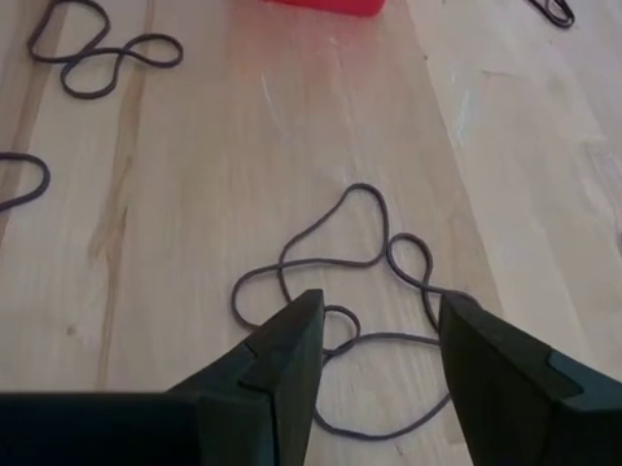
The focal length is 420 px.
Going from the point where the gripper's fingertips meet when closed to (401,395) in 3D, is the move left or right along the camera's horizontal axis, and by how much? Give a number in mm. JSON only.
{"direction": "right", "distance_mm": 20}

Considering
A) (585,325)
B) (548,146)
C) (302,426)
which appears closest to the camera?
(302,426)

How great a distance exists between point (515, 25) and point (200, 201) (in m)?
0.322

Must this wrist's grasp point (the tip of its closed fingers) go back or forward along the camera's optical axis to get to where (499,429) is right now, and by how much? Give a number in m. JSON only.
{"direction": "back", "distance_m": 0.036}

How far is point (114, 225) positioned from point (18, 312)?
50 millimetres

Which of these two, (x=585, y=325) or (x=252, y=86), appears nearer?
(x=585, y=325)

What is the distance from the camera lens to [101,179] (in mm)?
213

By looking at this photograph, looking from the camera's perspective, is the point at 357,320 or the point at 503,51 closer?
the point at 357,320

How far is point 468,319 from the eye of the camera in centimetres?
8.5

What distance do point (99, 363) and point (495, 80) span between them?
313mm

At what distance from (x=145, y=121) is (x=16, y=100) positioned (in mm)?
62

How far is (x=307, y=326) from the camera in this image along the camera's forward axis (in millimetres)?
82

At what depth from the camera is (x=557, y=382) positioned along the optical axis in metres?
0.060

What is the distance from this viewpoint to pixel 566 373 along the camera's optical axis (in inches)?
2.45

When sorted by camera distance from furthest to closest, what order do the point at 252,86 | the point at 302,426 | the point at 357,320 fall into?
the point at 252,86 > the point at 357,320 > the point at 302,426

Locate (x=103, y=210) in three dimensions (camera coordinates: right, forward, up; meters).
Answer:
(-0.097, 0.205, 0.011)

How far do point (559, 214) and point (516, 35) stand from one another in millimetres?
186

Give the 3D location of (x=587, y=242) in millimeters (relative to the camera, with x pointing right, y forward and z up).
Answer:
(173, 248, -6)

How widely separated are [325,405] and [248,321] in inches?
1.95

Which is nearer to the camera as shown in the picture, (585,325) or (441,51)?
(585,325)

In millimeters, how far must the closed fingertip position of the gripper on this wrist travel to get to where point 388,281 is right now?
106

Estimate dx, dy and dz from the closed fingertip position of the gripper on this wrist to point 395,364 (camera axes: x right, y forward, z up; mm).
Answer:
(19, 84, -42)

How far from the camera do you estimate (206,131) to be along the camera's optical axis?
0.239 meters

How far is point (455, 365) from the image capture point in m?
0.091

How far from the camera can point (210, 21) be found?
0.930ft

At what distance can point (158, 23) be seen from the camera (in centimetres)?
27.4

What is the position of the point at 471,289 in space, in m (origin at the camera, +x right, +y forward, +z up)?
(0.086, 0.218, -0.030)
